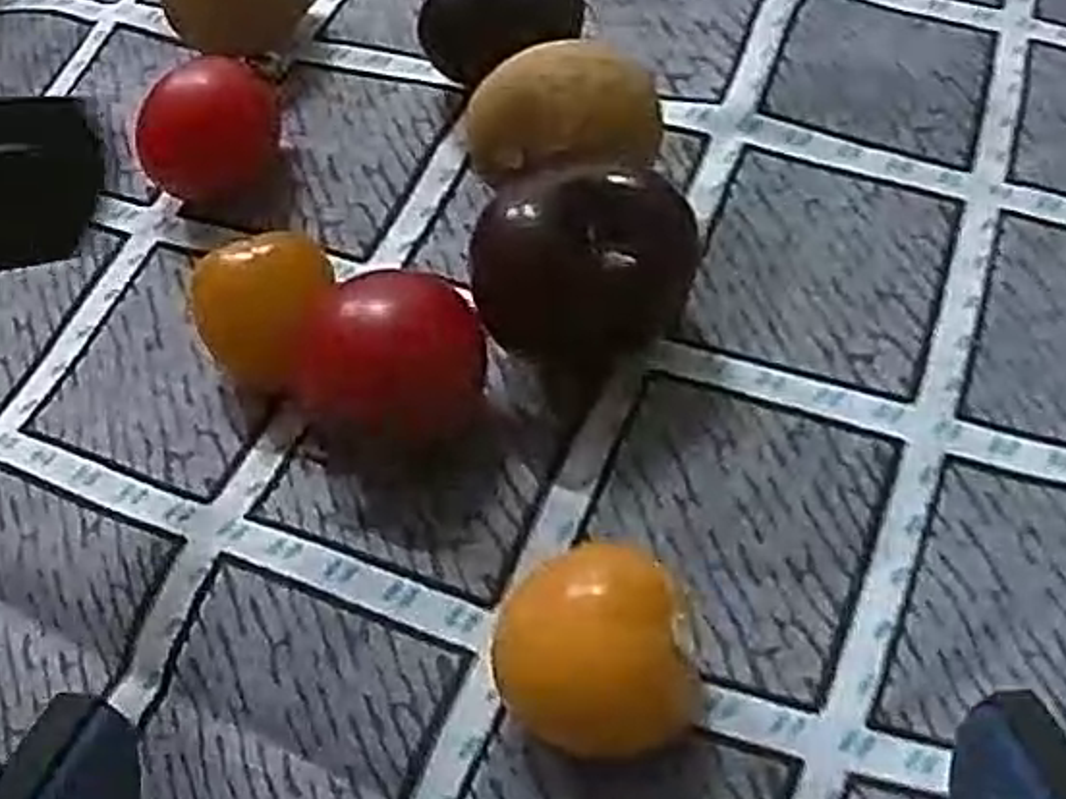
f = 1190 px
(1) Which horizontal direction does the red fruit at (391, 354) take toward the red tomato at (207, 118) in this image, right or left?
Solution: left
(2) Does the red tomato at (207, 118) need to move down or up in the image so that it reaches the red fruit at (391, 354)?
Solution: down
(3) Would the red fruit at (391, 354) turn out too wide for fingers spreading to 1 cm?
Solution: yes
(4) Is the measured width of the red tomato at (207, 118) below 5 cm?
Solution: yes
